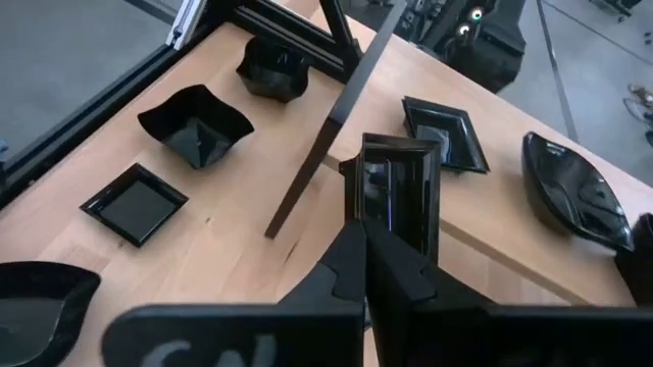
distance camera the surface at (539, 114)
2.405 m
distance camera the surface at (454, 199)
0.248 m
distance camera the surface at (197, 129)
0.371 m
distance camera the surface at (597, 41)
3.660 m
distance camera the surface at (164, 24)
1.525 m
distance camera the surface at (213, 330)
0.034 m
